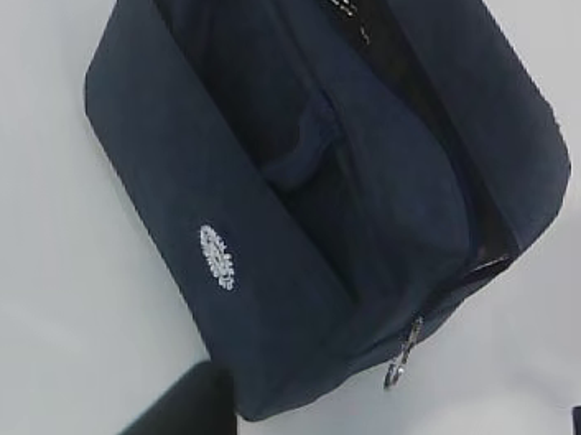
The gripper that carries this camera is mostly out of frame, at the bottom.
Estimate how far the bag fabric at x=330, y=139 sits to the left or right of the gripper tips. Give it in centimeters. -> 2.9 centimeters left
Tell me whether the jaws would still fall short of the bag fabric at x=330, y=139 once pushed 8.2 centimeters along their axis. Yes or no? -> yes
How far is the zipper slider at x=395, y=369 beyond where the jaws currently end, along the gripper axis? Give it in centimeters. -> approx. 26.6 centimeters
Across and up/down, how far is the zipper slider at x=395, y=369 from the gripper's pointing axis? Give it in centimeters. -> 0.5 centimeters left; 16.2 centimeters down
